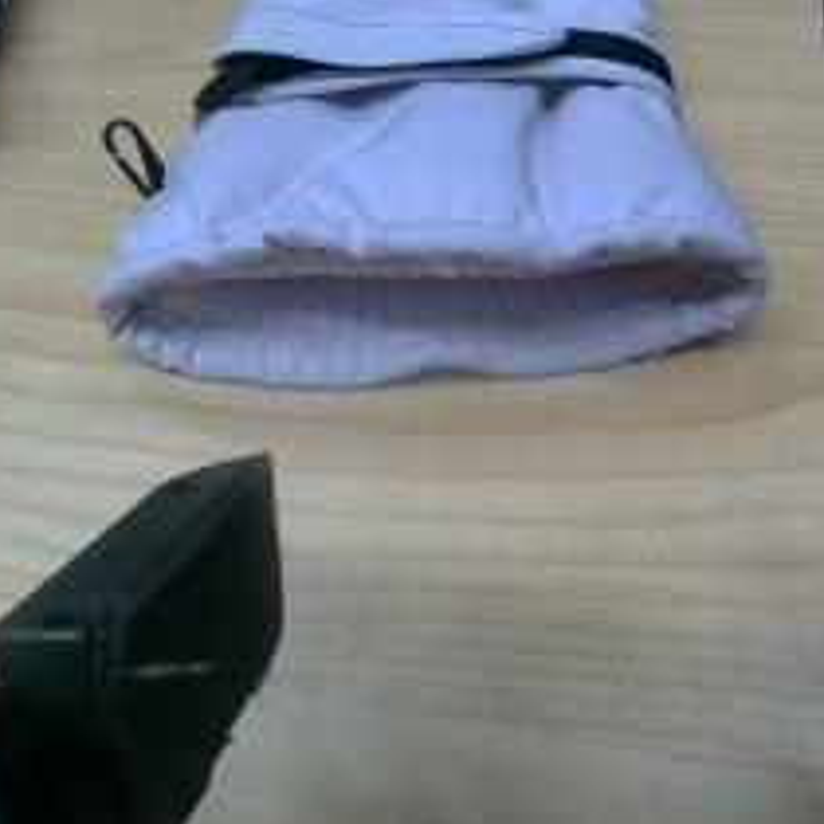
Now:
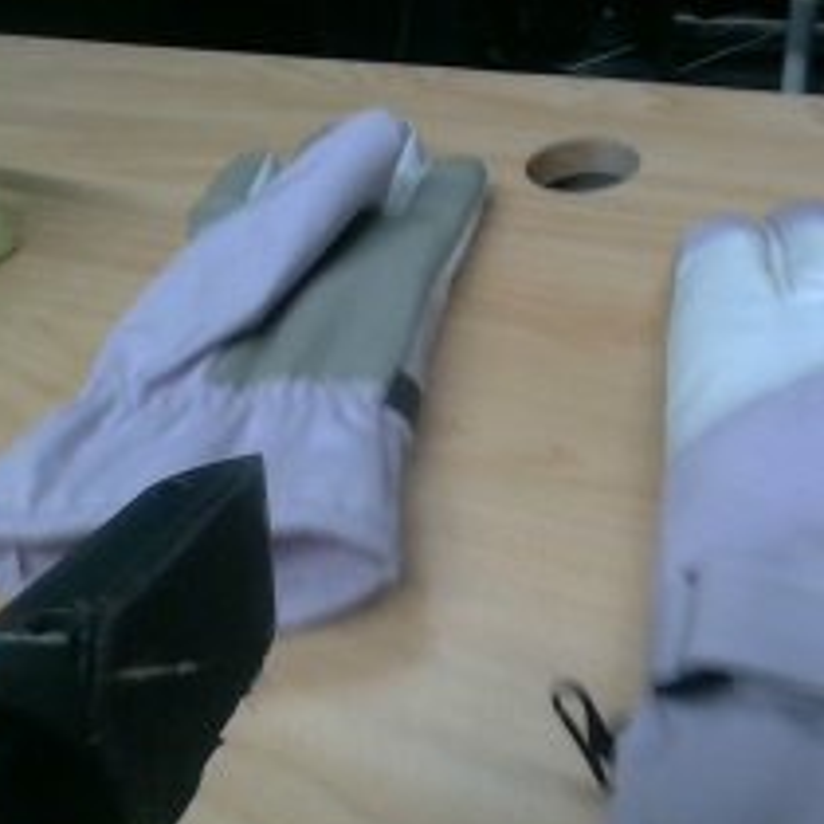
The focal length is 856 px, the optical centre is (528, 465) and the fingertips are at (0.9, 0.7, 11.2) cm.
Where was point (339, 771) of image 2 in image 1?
out of view
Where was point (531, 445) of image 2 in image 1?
[128, 44]
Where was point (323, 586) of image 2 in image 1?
out of view
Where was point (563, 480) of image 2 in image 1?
[160, 64]
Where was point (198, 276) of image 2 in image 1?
out of view
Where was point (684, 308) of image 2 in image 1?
out of view
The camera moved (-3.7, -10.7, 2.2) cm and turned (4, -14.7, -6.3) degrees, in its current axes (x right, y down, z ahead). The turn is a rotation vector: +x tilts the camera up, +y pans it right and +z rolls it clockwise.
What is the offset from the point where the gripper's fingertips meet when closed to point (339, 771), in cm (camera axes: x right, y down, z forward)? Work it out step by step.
Same point in image 1: out of view, so can't triangulate
Depth by eye ≈ 18.9 cm
Right of the camera = (x - centre x) * depth / focal length = (339 - 528) * 18.9 / 856 = -4.2 cm
Down from the camera = (y - centre y) * depth / focal length = (771 - 465) * 18.9 / 856 = 6.8 cm
Offset = (right, down, depth) - fingertips = (-4.2, 6.8, 18.9) - (0.9, 0.7, 11.2) = (-5.1, 6.1, 7.7) cm
Between the fingers? no
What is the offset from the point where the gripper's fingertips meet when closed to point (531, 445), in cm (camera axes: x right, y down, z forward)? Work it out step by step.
Same point in image 1: (128, 44)
Lens distortion: small
With the camera's turn undone = (128, 44) rotated by (-4, 14.7, 6.3) degrees = (418, 118)
Shift in y = 118 - 445 = -327 px
Pixels from centre = 118 - 465 = -347 px
Depth = (focal length * move down - pixels from centre * move ahead) / shift = (856 * (-10.7) - (-347) * 2.2) / (-327) = (-9159.2 - (-763.4)) / (-327) = -8395.8 / (-327) = 25.7 cm
Right of the camera = (x - centre x) * depth / focal length = (531 - 528) * 25.7 / 856 = 0.1 cm
Down from the camera = (y - centre y) * depth / focal length = (445 - 465) * 25.7 / 856 = -0.6 cm
Offset = (right, down, depth) - fingertips = (0.1, -0.6, 25.7) - (0.9, 0.7, 11.2) = (-0.8, -1.3, 14.5) cm
Between the fingers? no
